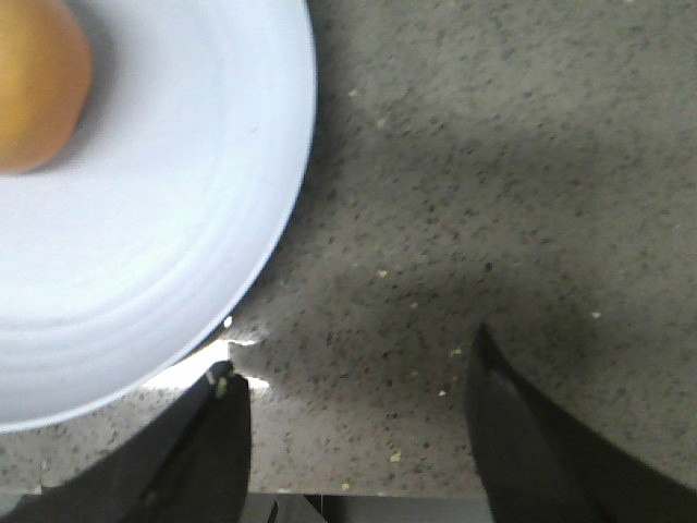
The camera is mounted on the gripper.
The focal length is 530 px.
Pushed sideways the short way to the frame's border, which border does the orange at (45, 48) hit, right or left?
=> left
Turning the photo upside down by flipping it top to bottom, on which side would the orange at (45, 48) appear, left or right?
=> left
